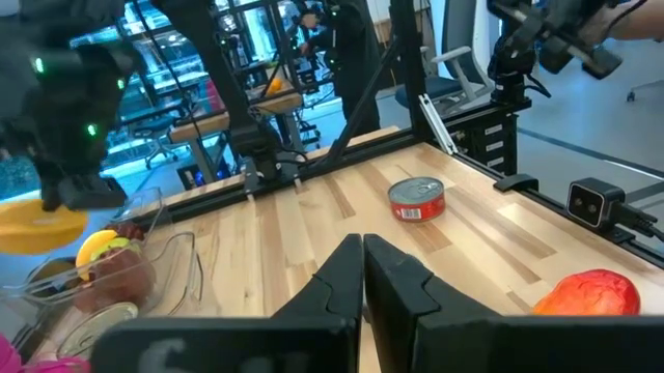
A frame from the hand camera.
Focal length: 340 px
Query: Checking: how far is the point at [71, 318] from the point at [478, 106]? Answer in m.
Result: 0.905 metres
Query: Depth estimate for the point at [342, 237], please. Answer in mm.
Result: 514 millimetres
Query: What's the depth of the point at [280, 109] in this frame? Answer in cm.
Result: 189.8 centimetres
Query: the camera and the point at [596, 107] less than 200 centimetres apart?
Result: no
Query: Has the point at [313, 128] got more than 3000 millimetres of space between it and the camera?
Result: yes
